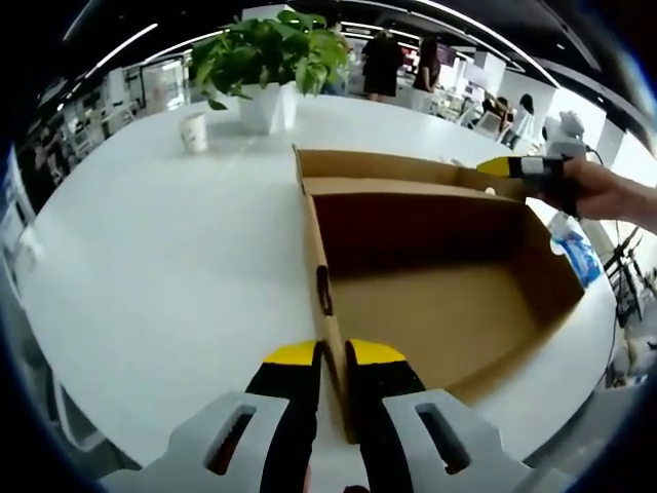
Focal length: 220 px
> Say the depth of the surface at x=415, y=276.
approximately 21.3 centimetres
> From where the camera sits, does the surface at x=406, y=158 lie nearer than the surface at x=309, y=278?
no
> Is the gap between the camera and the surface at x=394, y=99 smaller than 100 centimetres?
no
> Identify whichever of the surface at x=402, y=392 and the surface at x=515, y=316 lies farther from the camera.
the surface at x=515, y=316
